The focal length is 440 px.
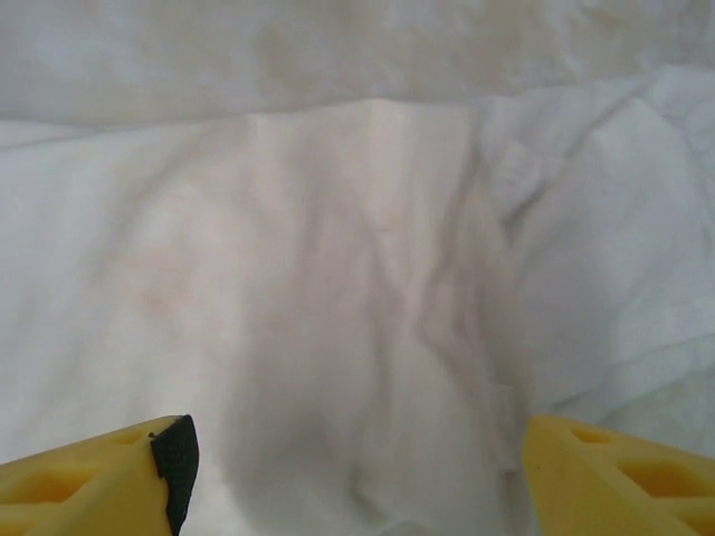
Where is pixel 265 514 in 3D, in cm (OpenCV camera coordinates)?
(-3.7, 9.8, 17.6)

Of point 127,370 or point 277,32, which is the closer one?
point 127,370

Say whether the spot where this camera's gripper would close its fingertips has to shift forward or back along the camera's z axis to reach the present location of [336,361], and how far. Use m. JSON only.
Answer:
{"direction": "forward", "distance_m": 0.100}

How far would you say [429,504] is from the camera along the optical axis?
0.669 ft

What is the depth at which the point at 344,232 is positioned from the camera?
0.652ft

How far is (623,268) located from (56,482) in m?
0.287

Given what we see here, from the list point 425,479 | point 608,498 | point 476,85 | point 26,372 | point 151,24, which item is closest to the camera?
point 608,498

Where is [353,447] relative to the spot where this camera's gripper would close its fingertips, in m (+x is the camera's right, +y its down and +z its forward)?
(-0.002, 0.041, 0.100)

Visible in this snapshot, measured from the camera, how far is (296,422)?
0.605 ft

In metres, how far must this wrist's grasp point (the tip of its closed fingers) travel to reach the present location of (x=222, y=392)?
0.098

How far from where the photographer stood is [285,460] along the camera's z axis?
181mm

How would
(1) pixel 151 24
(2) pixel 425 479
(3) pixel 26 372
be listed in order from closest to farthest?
(3) pixel 26 372 → (1) pixel 151 24 → (2) pixel 425 479

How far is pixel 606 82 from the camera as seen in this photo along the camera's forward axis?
0.268m

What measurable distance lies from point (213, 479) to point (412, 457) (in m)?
0.088

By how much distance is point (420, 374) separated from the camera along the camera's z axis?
20.8 centimetres

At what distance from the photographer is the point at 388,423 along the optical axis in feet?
0.656

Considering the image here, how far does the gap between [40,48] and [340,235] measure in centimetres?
13.3

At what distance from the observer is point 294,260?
18.9cm

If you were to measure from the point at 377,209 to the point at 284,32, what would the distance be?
89 millimetres

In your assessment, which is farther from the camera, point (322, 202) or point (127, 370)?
point (322, 202)

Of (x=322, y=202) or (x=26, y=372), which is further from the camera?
(x=322, y=202)

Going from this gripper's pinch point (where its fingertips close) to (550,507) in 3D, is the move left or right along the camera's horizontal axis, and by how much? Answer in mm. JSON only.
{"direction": "right", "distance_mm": 36}

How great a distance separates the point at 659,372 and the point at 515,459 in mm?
121

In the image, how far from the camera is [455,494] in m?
0.209

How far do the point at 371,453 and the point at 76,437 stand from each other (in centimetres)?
11.6

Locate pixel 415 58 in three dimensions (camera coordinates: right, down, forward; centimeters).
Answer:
(2.9, -10.7, 21.9)

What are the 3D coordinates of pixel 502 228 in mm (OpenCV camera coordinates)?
(76, -23, 232)
